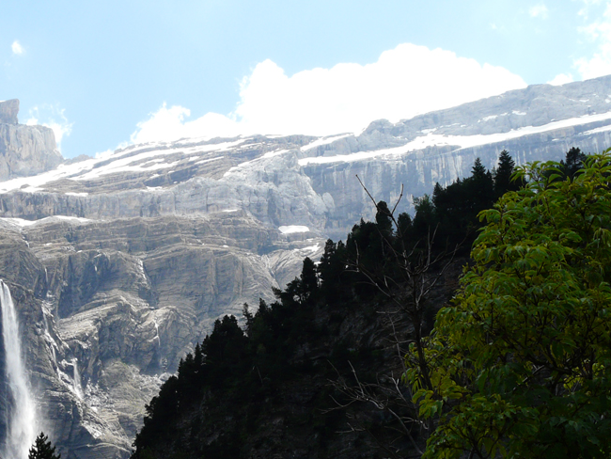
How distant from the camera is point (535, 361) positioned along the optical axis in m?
7.74

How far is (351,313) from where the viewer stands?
69279 millimetres

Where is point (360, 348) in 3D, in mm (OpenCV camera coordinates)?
(5179, 11316, 63737)

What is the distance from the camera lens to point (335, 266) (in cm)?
7184

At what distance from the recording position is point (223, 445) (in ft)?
213

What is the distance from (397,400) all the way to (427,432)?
0.67 meters

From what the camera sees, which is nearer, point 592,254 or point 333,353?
point 592,254

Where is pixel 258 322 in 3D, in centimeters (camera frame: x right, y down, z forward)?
(-536, 1044, 7510)

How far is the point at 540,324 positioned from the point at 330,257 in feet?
204

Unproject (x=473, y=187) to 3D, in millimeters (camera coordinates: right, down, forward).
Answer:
(17107, -4188, 70427)

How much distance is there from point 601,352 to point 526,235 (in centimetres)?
164

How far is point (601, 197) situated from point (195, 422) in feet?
232

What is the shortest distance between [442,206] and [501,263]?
66.4m

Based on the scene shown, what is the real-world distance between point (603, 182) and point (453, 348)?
2.94 meters

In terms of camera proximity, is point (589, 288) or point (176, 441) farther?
point (176, 441)

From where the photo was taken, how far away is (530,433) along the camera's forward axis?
6685 millimetres

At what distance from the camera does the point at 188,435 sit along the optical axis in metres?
73.5

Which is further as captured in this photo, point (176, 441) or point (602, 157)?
point (176, 441)

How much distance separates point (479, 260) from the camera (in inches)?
360

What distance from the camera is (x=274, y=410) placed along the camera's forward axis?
214ft

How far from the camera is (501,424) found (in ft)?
23.3

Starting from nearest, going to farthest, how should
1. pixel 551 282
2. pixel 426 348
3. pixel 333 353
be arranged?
pixel 551 282
pixel 426 348
pixel 333 353

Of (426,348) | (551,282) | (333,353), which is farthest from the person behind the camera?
(333,353)
